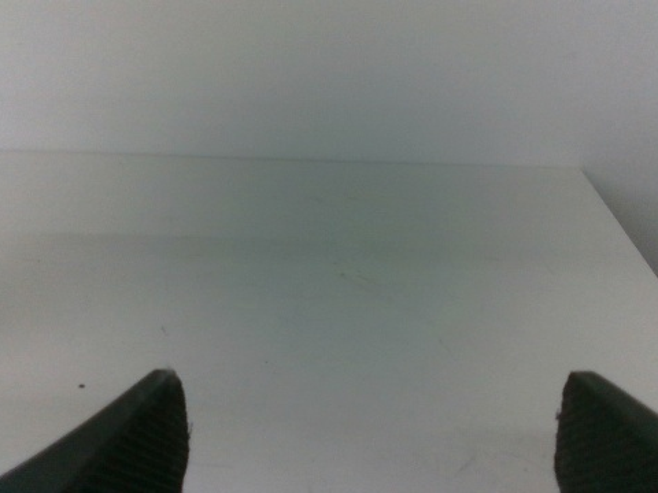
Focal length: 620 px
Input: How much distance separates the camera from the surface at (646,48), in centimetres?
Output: 58.5 cm.
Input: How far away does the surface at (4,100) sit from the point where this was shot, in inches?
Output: 25.6 in.
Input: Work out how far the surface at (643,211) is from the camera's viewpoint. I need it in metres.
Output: 0.672 m.
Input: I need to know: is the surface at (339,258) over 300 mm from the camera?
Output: Yes.
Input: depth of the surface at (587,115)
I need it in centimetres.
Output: 62.3 cm.
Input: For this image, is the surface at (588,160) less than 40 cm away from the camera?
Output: No.
